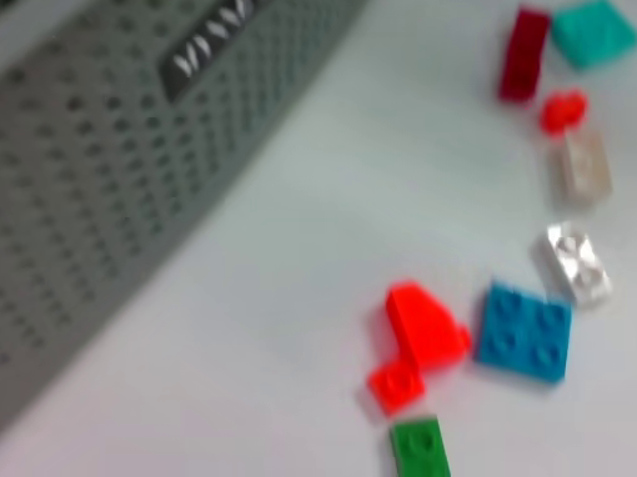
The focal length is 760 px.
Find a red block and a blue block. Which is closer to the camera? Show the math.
Red block: at (532, 26), depth: about 36.0 cm
Blue block: at (526, 327), depth: about 27.9 cm
Depths: 27.9 < 36.0
Answer: blue block
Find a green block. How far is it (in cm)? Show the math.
Location: (417, 445)
Opposite edges: (394, 455), (443, 445)
Size in the image = sqrt((443 - 394)^2 + (455 - 445)^2) = 50 px
True size: about 1.7 cm
Distance = focal length * true size / size in the image = 760 * 1.7 / 50 = 25.8 cm
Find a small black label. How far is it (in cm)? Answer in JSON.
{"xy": [192, 55], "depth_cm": 21.9}
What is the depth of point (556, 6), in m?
0.381
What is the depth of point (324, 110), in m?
0.336
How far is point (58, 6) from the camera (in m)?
0.160
